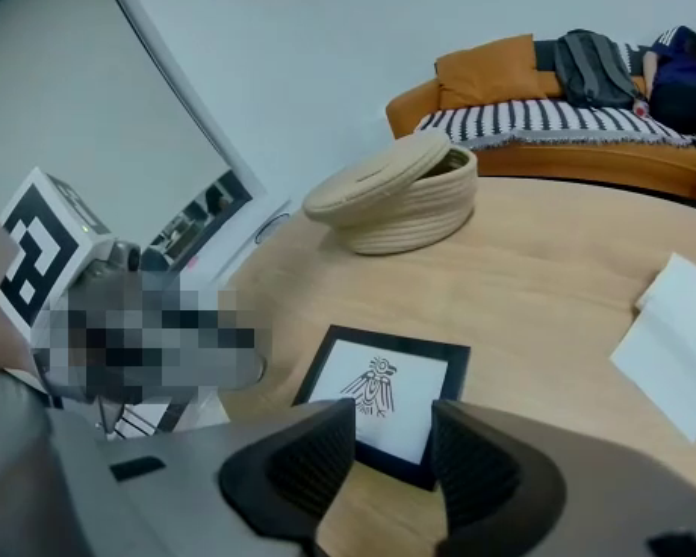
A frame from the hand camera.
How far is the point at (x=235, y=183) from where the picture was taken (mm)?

1337 millimeters.

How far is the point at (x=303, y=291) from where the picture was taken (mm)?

345 millimeters.

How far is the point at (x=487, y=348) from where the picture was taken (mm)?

160 millimeters.

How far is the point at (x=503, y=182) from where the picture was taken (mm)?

283 millimeters.

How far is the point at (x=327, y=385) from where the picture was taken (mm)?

210 millimeters.

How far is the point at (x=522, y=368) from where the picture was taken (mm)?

135 millimeters.

